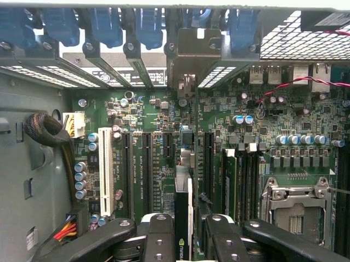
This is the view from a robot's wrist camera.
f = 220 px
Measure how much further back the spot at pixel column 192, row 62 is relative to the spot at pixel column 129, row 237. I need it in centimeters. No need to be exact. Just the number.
2

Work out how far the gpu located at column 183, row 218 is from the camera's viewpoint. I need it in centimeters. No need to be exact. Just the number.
12

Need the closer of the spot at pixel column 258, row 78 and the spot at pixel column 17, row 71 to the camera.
spot at pixel column 17, row 71

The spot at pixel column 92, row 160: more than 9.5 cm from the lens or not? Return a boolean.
True

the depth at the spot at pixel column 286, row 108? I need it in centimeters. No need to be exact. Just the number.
22

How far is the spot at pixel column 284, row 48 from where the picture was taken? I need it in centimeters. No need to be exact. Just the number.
15

